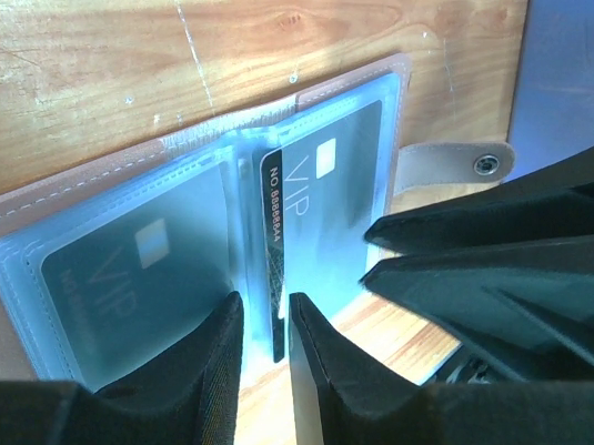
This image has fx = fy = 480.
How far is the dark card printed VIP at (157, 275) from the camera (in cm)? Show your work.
True span ≈ 4.7 cm
Endpoints: (63, 326), (228, 238)
Apparent span = √((228 − 63)² + (326 − 238)²) = 187 px
Distance from the camera = focal length × true span / apparent span = 480 × 4.7 / 187 = 12.1 cm
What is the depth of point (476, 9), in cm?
19.5
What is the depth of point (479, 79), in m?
0.22
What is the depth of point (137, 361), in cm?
12.3
